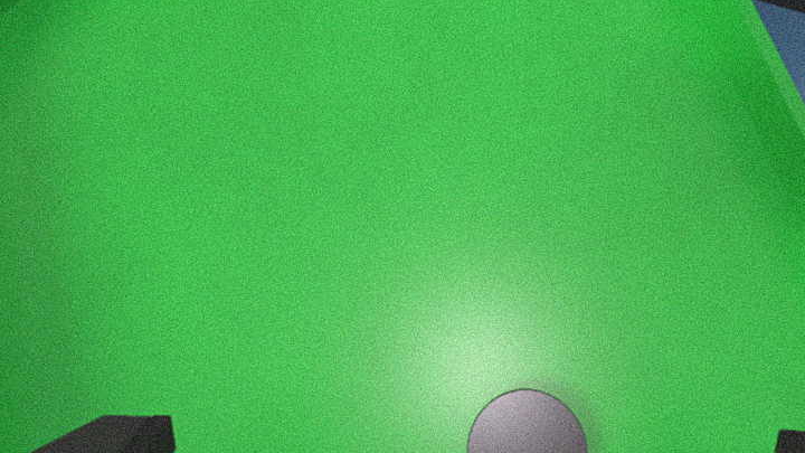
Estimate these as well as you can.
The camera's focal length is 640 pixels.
Q: Is the closest approach of the TCP's axis to the coin located at column 526, row 425 within 4 centimeters?
A: Yep.
Q: Is the closest approach of the TCP's axis to the spot at column 40, row 81 within 5 centimeters?
A: Nope.
Q: How far forward until the jaws are level with the coin located at column 526, row 425? Measure in centimeters. Roughly is fine. Just the number.
A: 3
Q: What distance along the pointing axis separates the jaws from the spot at column 40, row 81? Measure in centimeters. Roughly is fine. Just the number.
A: 7
